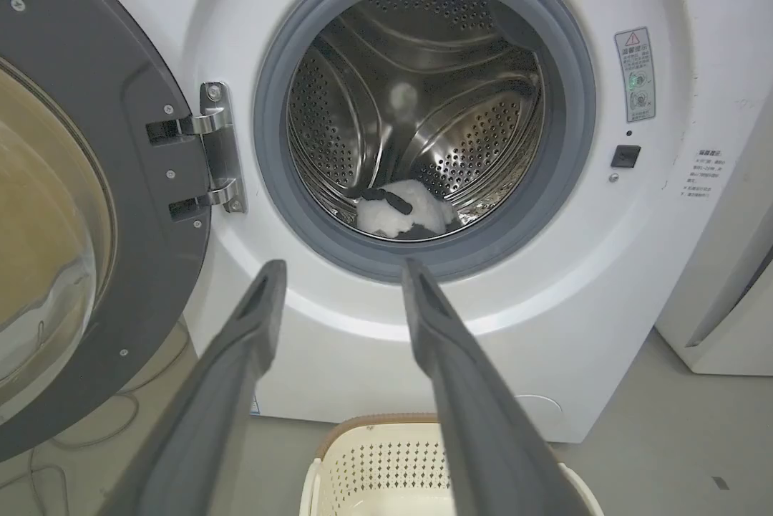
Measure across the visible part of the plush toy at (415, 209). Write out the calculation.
Physical span: about 15.2 cm
Endpoints: (356, 209), (454, 209)
Span in the image = 454 - 356 = 98 px
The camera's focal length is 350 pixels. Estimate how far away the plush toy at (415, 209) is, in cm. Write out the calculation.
Distance = focal length * physical span / span in the image = 350 * 15.2 / 98 = 54.3 cm
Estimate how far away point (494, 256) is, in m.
0.405
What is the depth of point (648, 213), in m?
0.342
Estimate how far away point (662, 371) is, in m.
0.683
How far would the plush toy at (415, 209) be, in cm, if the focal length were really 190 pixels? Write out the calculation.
Distance = focal length * physical span / span in the image = 190 * 15.2 / 98 = 29.5 cm
